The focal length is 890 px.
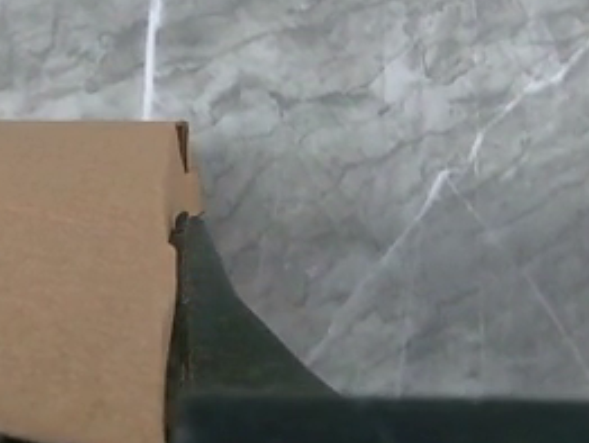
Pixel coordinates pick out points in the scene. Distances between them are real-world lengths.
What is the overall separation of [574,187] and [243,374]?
193 mm

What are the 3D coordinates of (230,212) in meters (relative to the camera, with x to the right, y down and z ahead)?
(-0.018, -0.003, 0.241)

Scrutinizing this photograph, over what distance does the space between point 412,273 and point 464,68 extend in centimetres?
6.0

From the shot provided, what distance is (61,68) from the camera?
9.27 inches

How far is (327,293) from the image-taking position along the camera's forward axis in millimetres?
244

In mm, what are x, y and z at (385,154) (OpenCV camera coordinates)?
(25, -19, 249)

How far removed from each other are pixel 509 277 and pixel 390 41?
0.239ft

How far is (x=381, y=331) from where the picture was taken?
24.6 centimetres

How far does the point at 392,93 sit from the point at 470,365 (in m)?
0.077

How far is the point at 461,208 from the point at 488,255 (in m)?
0.015

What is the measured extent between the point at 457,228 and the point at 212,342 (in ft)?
0.550

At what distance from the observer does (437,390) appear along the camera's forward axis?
0.814ft

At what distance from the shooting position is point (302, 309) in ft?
0.797

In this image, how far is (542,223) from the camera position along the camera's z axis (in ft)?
0.838

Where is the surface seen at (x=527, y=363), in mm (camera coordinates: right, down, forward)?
(62, 38, 253)

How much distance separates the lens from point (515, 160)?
0.837 ft

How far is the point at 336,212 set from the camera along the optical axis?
0.807 feet

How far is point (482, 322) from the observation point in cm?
25.1
